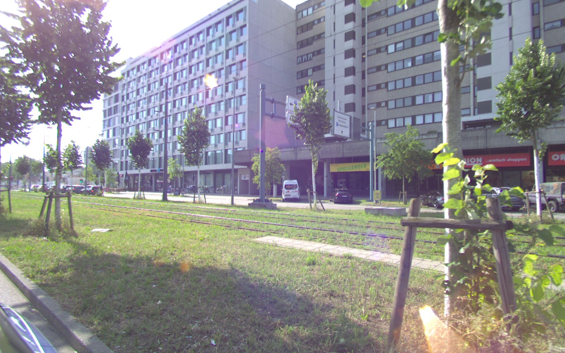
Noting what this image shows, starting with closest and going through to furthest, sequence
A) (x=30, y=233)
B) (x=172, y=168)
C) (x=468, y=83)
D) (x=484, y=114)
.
(x=468, y=83), (x=30, y=233), (x=484, y=114), (x=172, y=168)

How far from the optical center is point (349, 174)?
45.2 m

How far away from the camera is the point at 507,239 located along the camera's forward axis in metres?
8.15

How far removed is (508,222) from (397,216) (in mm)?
3957

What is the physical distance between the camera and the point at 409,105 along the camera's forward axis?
160 feet

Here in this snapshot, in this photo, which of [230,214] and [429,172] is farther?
[429,172]

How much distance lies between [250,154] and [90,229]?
3626 centimetres

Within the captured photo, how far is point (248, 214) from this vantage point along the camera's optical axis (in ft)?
49.3

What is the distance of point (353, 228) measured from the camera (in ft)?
33.1

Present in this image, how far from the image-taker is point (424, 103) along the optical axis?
146 ft

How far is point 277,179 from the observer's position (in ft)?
128

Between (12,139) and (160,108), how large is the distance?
58.3m

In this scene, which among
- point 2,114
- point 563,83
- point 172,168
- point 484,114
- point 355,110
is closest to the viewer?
point 563,83

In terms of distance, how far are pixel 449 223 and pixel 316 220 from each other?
4774 mm

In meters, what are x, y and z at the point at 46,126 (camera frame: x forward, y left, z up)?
(8.86, 6.50, 1.35)

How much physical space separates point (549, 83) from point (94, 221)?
17.3m

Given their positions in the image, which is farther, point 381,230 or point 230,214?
point 230,214

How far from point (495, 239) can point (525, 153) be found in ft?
81.6

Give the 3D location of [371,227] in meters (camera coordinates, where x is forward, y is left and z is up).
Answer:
(10.55, -2.94, -1.63)

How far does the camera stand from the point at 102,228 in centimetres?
1016

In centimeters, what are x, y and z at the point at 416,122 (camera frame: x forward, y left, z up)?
(4520, -1895, 745)

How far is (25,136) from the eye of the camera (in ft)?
51.6

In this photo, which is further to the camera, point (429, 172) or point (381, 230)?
point (429, 172)
